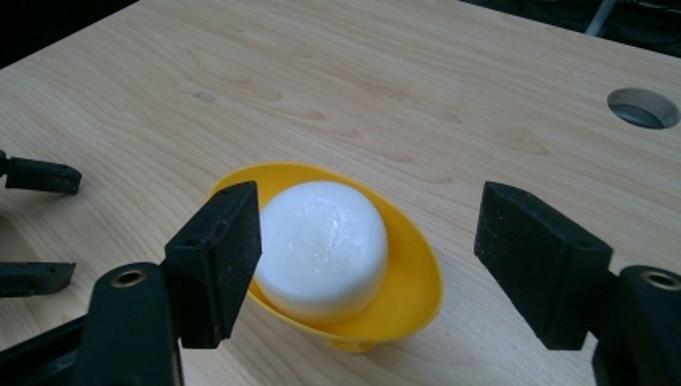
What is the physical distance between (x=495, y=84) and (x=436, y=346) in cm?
22.8

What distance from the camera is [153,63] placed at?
1.173 ft

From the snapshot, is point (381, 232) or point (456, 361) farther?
point (456, 361)

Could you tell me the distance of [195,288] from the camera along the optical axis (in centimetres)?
6.8

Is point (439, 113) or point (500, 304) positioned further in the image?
point (439, 113)

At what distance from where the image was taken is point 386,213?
0.571ft

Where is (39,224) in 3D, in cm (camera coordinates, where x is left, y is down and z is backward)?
(21.6, 2.3, -24.9)

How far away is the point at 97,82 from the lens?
1.131 feet

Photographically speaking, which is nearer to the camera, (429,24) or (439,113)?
(439,113)

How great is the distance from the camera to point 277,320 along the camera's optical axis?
0.197 meters

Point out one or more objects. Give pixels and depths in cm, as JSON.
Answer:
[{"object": "yellow bowl", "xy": [410, 264], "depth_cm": 16.5}]

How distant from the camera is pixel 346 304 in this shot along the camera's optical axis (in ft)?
0.478

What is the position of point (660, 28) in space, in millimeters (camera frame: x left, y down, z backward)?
(-1326, -679, -1439)

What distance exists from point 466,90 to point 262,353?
0.257 meters

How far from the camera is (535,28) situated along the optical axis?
1.143 ft

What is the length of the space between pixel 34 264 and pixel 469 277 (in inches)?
9.82

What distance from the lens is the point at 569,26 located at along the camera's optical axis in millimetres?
1413

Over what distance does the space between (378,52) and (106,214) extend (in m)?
0.273
